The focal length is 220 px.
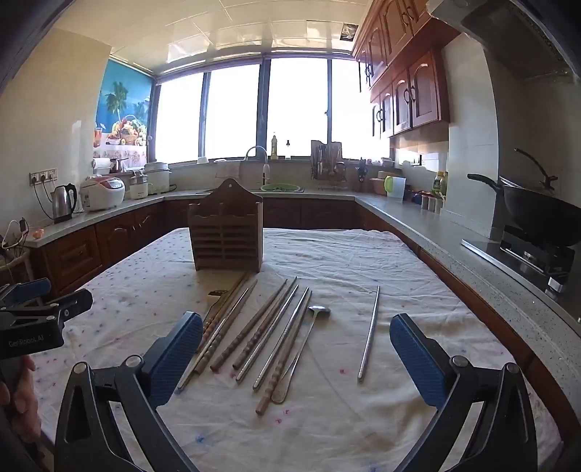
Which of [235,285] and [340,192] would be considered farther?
[340,192]

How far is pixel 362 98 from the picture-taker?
1.765 metres

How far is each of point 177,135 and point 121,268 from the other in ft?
7.571

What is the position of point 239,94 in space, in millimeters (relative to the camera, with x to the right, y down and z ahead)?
(-602, -1662, 1932)

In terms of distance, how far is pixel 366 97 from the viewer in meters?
1.657

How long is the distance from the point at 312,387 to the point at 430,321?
23.4 centimetres

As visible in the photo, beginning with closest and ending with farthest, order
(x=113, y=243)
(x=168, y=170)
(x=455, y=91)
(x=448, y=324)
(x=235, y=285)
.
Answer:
(x=448, y=324)
(x=235, y=285)
(x=455, y=91)
(x=113, y=243)
(x=168, y=170)

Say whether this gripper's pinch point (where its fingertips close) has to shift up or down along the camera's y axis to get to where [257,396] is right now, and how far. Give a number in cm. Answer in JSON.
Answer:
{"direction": "down", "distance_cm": 10.5}

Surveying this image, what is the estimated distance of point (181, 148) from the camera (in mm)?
2088

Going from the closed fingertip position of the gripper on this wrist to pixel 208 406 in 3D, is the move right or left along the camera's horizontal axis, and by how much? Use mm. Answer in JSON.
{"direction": "left", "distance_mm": 81}

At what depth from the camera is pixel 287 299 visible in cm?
38.2

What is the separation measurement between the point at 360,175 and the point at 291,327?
5.645 ft

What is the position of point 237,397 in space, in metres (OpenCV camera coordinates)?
(-0.055, 0.142, 0.175)

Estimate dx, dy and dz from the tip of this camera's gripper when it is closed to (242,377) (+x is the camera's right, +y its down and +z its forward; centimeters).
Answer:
(-5.7, 9.7, 7.2)

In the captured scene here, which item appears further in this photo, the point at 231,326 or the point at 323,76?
the point at 323,76

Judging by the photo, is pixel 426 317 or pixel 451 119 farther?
pixel 451 119

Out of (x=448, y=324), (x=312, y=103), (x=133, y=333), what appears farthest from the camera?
(x=312, y=103)

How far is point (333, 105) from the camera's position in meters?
1.924

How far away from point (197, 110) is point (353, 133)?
1.720m

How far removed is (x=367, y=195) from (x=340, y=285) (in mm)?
1270

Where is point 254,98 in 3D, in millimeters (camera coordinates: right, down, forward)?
(-437, -1582, 1943)

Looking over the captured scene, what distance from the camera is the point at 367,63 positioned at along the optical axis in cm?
141.3

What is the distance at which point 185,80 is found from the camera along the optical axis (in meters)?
1.846

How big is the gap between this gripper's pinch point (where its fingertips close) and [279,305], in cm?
23.9

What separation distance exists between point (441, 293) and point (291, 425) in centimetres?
40.6

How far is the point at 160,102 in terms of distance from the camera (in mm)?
1876

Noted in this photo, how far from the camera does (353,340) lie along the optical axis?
27.6cm
